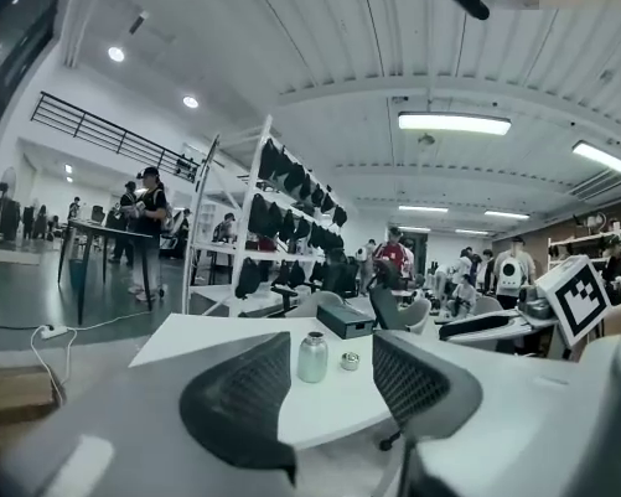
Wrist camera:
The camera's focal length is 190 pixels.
Query: Determine the distance from the spot at (248,96) to the spot at (241,314). Use metres. Answer in a sentence.
Result: Measured in 3D, the distance from the spot at (248,96) to the spot at (241,314) is 2.13 m.
Query: What is the depth value of the spot at (469,162) (metres)? Answer in a sentence.
Result: From the lens, the spot at (469,162) is about 2.27 m away.
Query: Estimate how far from the lens the spot at (285,304) is. Use metres. Answer in a sentence.
Result: From the lens, the spot at (285,304) is about 1.49 m away.
